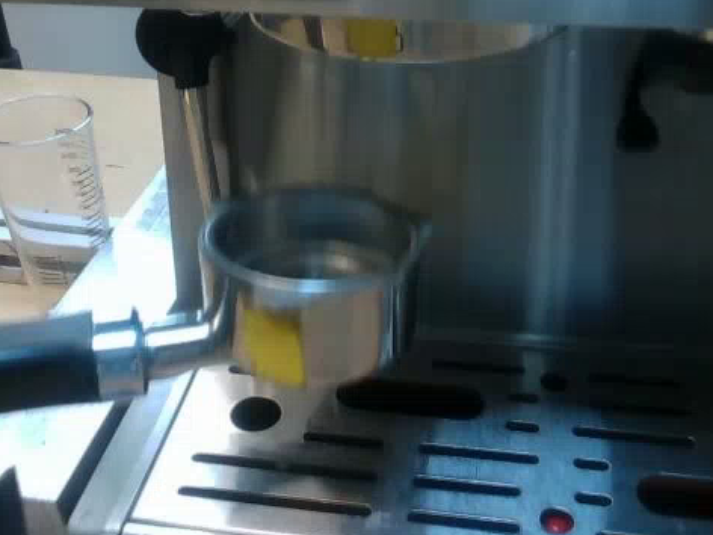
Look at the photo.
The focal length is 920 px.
Q: In terms of depth, which comes first from the camera: the spot at (189, 210) or the yellow tag at pixel (272, 343)? Use a full sentence.
A: Between the spot at (189, 210) and the yellow tag at pixel (272, 343), the one that comes first in depth is the yellow tag at pixel (272, 343).
Q: Checking: how far is the drip tray at pixel (511, 482) from the espresso machine at pixel (601, 150) in cm? Round it. Use a full sentence.
A: From the drip tray at pixel (511, 482) to the espresso machine at pixel (601, 150) it is 12cm.
Q: Find the depth of the espresso machine at pixel (601, 150). Measure in cm. Round it. Use a full sentence.
A: The distance from the camera to the espresso machine at pixel (601, 150) is 33cm.
Q: distance from camera to the holder at pixel (314, 293) in cm? Round it. Use a full sentence.
A: The holder at pixel (314, 293) appears at a camera distance of 25cm.
Q: depth of the spot at (491, 389)
Measure in cm. Round it. Use a full sentence.
A: The spot at (491, 389) sits 35cm from the camera.
Q: What is the depth value of the drip tray at pixel (511, 482) in cm? Round it. Use a full sentence.
A: The drip tray at pixel (511, 482) has a depth from the camera of 31cm.
Q: Checking: how far is the spot at (441, 513) from my camera right now in cm? Round it. Use a full sentence.
A: The spot at (441, 513) sits 30cm from the camera.
Q: Which is further off, the spot at (129, 150) or the spot at (413, 41)? Use a full sentence.
A: Of the spot at (129, 150) and the spot at (413, 41), the one farther from the camera is the spot at (129, 150).
